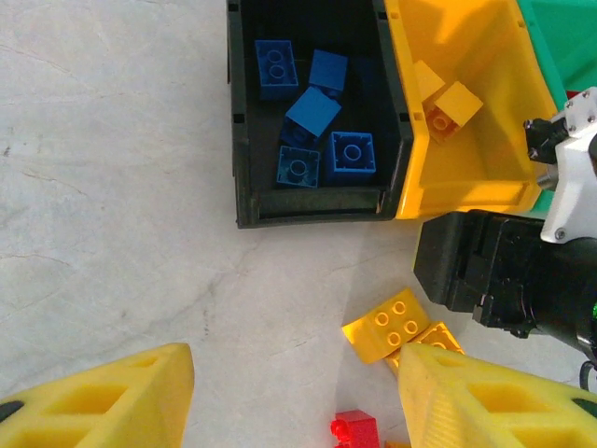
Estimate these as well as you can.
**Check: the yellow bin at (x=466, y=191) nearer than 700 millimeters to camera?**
Yes.

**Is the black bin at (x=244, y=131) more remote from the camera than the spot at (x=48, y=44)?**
No.

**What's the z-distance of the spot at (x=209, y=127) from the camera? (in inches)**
12.3 inches.

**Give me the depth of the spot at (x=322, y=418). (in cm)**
25.8 centimeters.

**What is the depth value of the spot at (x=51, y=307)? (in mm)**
252 millimeters.

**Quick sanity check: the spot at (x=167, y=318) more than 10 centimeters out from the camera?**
Yes.

